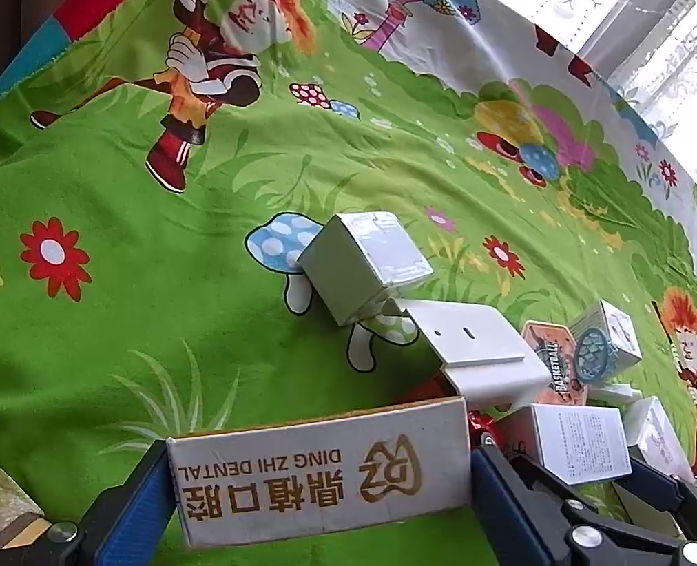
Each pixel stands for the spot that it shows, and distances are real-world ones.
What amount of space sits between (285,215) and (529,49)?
0.435m

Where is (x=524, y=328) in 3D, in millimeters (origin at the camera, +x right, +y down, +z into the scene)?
(114, 27, 257)

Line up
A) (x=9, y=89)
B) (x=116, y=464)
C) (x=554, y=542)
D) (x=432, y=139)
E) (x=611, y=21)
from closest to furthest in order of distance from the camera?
1. (x=554, y=542)
2. (x=116, y=464)
3. (x=9, y=89)
4. (x=432, y=139)
5. (x=611, y=21)

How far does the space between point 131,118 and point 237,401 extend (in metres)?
0.155

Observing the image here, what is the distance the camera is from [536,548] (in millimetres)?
67

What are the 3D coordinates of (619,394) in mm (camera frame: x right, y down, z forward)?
(203, 76, 261)

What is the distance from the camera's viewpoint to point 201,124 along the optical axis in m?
0.226

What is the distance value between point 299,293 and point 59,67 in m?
0.186

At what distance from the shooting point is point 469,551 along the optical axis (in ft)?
0.539

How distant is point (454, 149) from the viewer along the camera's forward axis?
0.378 meters

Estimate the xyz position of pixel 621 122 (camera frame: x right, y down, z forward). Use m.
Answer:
(0.379, -0.233, 0.472)

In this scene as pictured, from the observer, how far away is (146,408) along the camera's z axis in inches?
5.27

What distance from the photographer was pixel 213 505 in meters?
0.091

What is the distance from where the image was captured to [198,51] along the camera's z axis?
0.846ft

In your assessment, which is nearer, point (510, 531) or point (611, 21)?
point (510, 531)

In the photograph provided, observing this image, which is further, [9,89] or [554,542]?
[9,89]

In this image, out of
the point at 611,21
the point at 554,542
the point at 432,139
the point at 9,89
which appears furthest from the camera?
the point at 611,21

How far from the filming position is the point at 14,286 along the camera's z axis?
0.123m

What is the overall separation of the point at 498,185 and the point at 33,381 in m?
0.385

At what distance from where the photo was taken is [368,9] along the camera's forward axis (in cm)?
38.8

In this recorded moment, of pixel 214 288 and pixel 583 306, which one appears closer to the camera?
pixel 214 288

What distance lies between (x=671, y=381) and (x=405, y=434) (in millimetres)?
415

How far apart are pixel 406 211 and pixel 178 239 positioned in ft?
0.506
